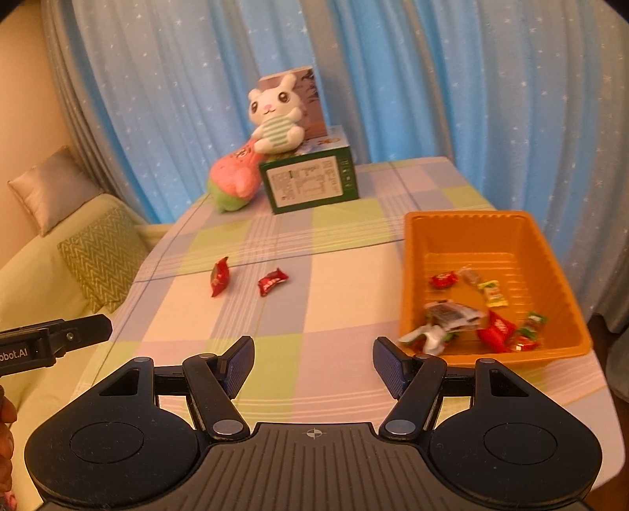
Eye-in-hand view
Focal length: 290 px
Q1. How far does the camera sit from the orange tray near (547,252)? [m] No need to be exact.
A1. 0.30

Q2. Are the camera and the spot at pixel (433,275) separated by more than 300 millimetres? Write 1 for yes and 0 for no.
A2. 1

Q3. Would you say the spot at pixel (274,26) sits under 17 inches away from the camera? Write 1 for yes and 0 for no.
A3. 0

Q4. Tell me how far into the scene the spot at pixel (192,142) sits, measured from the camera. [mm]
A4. 1058

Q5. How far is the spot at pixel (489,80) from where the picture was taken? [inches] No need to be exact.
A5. 24

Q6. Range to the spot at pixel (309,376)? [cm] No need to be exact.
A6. 34

